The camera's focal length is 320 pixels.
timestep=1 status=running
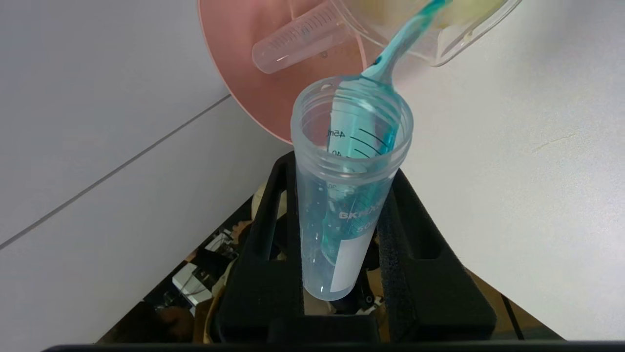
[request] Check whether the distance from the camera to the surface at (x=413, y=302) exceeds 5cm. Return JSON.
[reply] {"result": true}
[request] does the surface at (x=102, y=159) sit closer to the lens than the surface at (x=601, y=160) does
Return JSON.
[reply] {"result": false}
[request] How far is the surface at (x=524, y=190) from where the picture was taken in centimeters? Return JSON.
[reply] {"result_cm": 25.1}
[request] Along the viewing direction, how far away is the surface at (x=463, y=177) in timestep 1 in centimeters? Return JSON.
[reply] {"result_cm": 28.1}
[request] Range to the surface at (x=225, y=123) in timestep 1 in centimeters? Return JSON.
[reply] {"result_cm": 47.6}
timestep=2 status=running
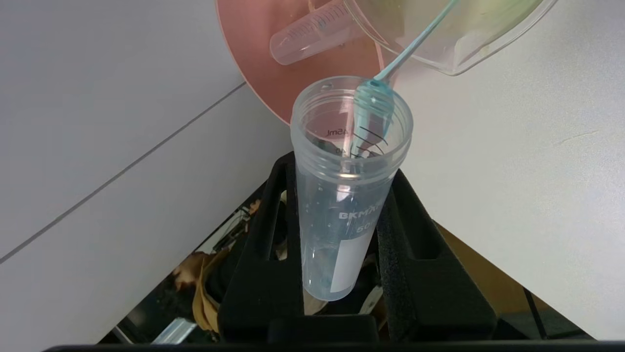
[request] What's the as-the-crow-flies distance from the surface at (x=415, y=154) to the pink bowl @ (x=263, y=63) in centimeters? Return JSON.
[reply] {"result_cm": 17.4}
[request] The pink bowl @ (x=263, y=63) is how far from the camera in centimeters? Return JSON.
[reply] {"result_cm": 28.1}
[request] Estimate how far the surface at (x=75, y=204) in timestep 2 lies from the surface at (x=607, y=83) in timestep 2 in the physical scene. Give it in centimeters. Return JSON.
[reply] {"result_cm": 44.8}
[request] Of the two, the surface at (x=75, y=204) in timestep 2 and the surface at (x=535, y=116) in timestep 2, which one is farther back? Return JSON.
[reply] {"result": "surface at (x=75, y=204) in timestep 2"}
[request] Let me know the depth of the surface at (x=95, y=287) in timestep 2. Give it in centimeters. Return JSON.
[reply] {"result_cm": 43.3}
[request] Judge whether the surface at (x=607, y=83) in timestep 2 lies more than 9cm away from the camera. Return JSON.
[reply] {"result": true}
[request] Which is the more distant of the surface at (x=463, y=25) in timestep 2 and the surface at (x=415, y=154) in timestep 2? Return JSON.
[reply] {"result": "surface at (x=415, y=154) in timestep 2"}
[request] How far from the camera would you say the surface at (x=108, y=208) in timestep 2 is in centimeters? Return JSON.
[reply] {"result_cm": 36.7}
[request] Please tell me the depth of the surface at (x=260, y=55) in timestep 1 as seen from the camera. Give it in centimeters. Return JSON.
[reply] {"result_cm": 25.6}
